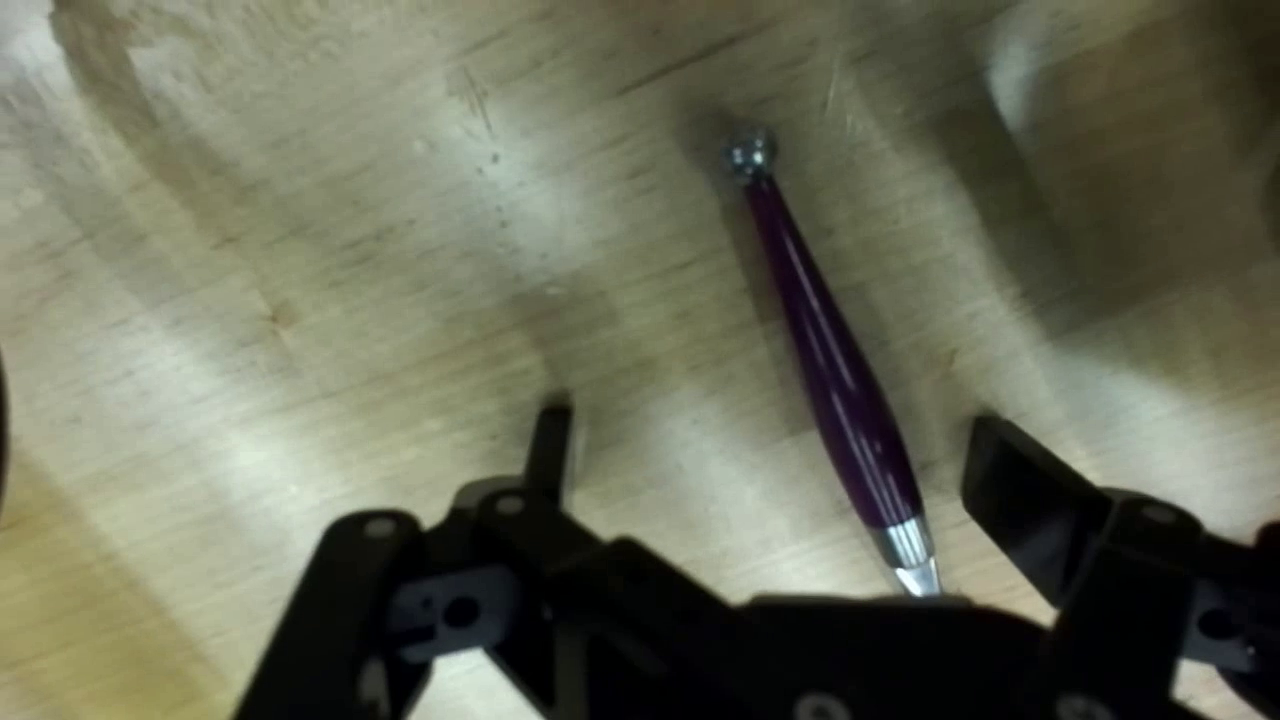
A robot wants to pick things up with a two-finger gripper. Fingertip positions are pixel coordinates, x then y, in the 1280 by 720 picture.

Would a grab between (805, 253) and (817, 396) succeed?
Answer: No

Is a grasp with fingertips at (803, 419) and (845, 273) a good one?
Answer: No

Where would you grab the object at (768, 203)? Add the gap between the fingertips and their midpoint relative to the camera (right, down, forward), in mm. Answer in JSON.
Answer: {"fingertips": [[751, 416], [924, 344]], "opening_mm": 37, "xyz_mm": [40, 4, 149]}

